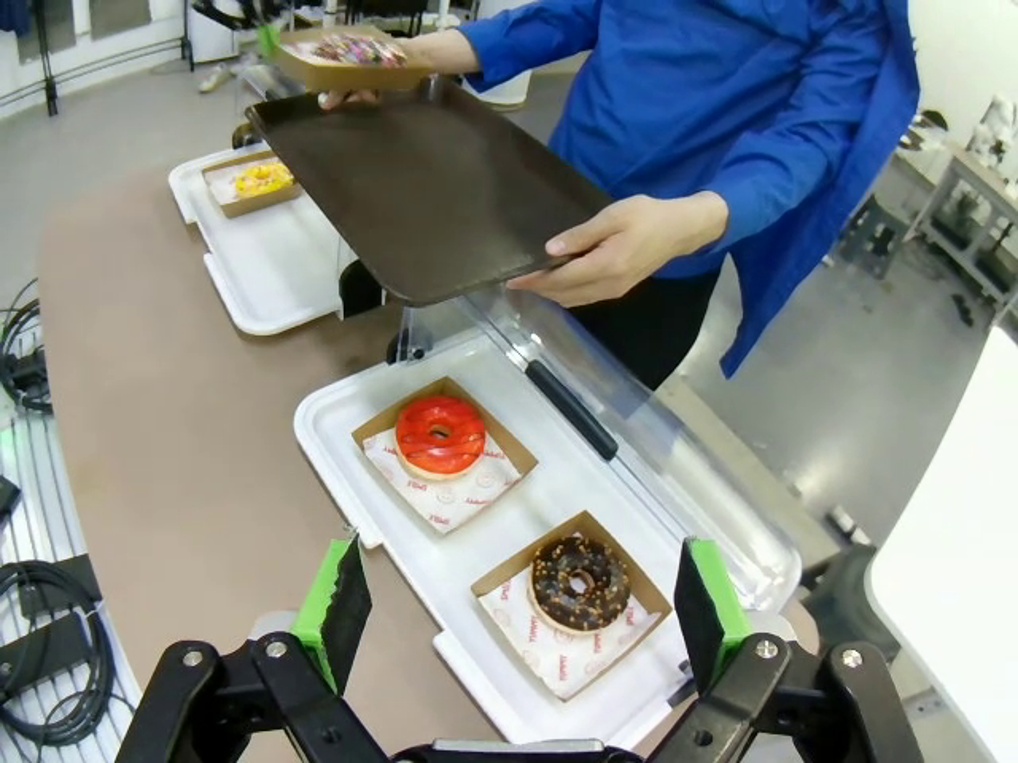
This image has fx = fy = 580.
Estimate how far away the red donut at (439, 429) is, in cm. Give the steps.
True size ≈ 8.7 cm
Edges: (396, 437), (484, 437)
Apparent size = 484 - 396 = 88 px
Distance = focal length × true size / apparent size = 580 × 8.7 / 88 = 57.3 cm
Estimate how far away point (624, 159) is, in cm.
70.2
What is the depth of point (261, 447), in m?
0.557
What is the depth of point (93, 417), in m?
0.529
